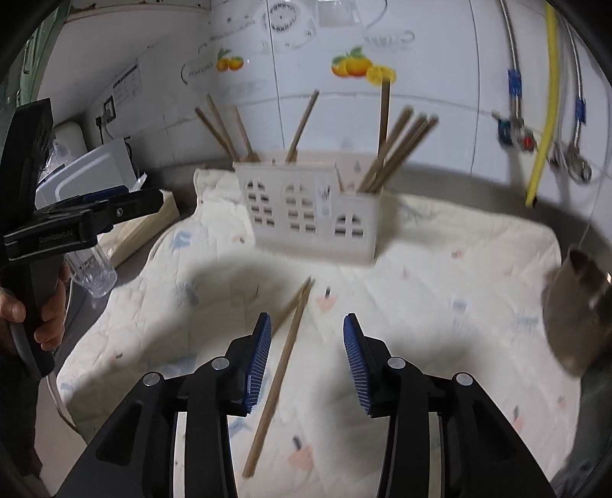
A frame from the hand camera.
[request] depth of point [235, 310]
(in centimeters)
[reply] 28.0 centimeters
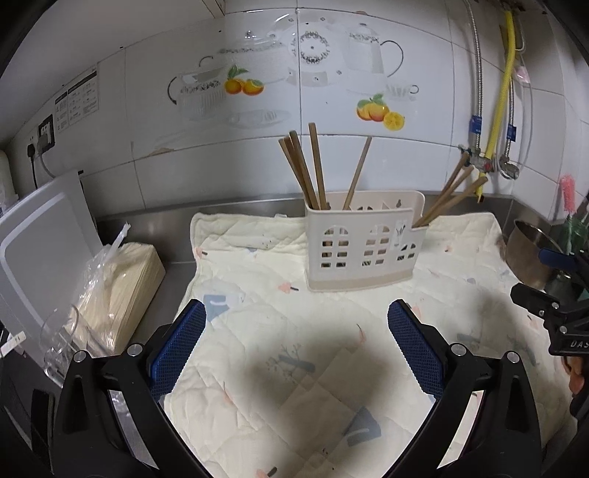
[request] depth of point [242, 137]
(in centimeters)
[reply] 35.4 centimeters
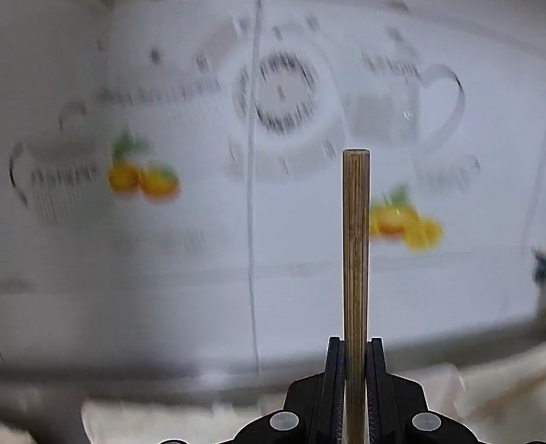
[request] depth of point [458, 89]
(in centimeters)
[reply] 30.2 centimeters
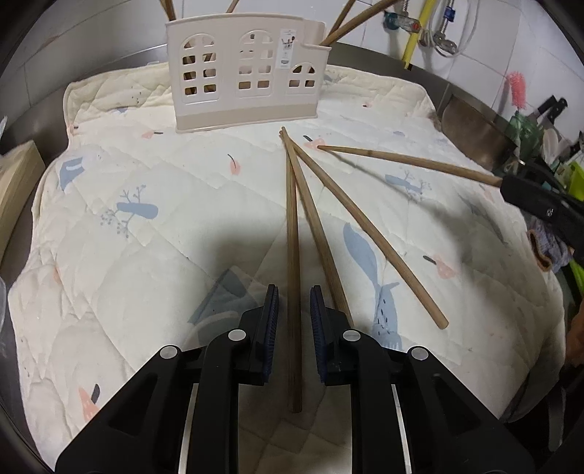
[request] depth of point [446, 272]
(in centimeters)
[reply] 14.8 centimeters
